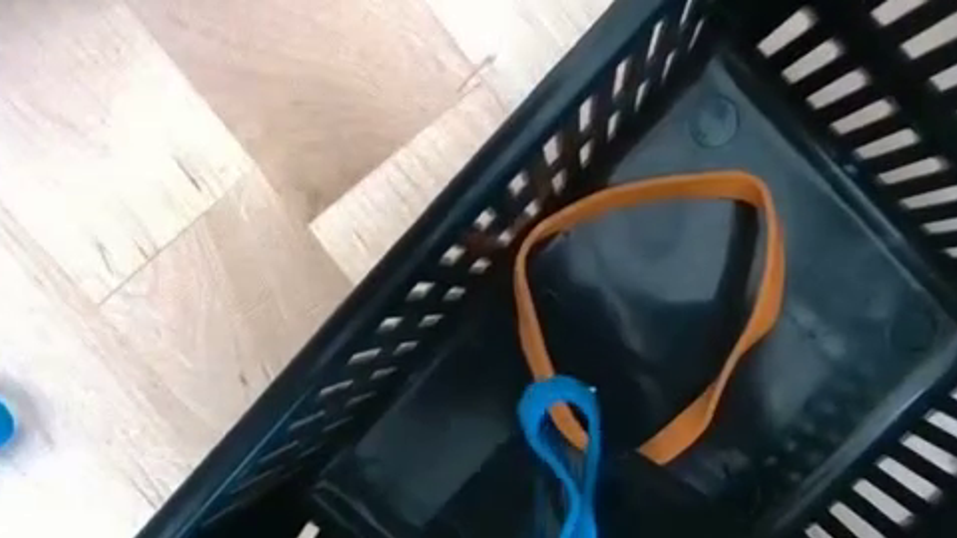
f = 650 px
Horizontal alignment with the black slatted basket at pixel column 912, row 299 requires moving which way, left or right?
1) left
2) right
2)
